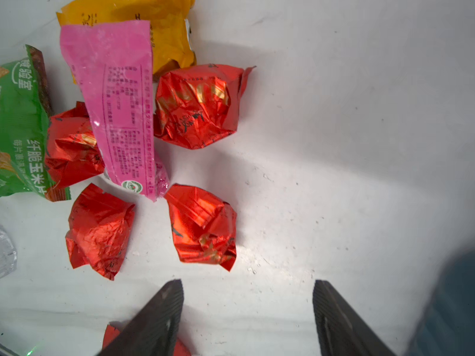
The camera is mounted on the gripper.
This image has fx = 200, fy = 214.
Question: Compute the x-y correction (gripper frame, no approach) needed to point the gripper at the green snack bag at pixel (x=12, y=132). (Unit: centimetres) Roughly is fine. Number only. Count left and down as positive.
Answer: (21, -4)

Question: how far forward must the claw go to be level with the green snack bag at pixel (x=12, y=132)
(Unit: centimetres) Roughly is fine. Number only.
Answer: 11

